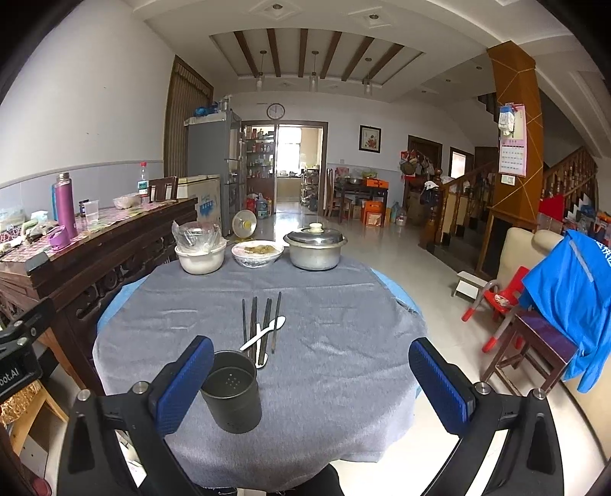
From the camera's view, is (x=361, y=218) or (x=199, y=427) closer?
(x=199, y=427)

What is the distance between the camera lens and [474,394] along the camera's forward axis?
0.059 meters

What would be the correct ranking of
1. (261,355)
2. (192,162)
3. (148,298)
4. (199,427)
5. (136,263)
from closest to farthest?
(199,427)
(261,355)
(148,298)
(136,263)
(192,162)

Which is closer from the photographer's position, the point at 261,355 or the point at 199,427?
the point at 199,427

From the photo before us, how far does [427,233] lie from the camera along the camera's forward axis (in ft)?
10.386

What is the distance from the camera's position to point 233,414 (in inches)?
9.22

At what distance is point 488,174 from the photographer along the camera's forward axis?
2.663 metres

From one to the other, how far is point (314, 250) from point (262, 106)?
466.0 centimetres

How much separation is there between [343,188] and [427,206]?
1634 millimetres

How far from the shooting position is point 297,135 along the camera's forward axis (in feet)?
14.513

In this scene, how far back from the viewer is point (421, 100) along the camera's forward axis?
146.34 inches

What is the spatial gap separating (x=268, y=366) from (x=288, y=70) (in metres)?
4.367

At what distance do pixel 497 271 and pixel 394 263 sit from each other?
3.893ft

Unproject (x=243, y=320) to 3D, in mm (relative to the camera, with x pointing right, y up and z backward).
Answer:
(-151, -116, -511)

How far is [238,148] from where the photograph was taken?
3.324 metres

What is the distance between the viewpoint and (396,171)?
4598 millimetres

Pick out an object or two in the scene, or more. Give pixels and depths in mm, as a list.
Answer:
- upright dark holder (231, 397): 220 mm
- grey cloth (344, 366): 399 mm

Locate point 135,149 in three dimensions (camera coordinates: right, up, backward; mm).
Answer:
(-1673, 1153, -1575)
